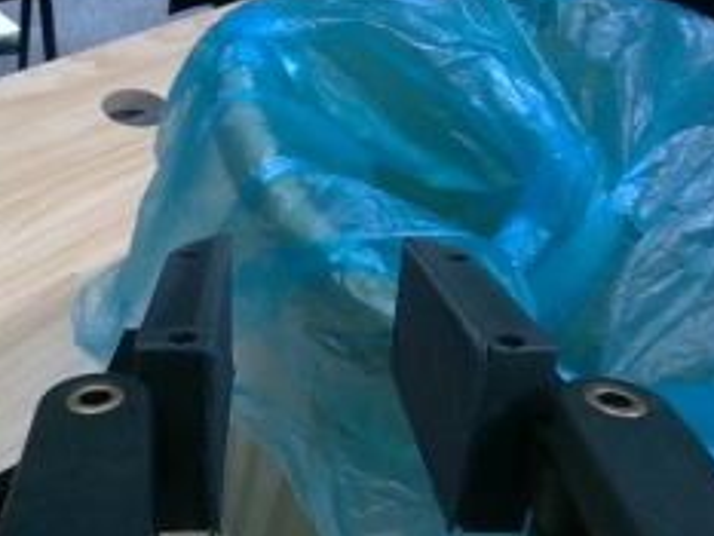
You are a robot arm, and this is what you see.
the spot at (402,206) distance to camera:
5 in
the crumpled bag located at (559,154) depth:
8 in
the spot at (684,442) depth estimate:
3 in
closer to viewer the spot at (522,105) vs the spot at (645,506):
the spot at (645,506)
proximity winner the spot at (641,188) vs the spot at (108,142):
the spot at (641,188)
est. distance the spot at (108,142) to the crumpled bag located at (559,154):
13 in
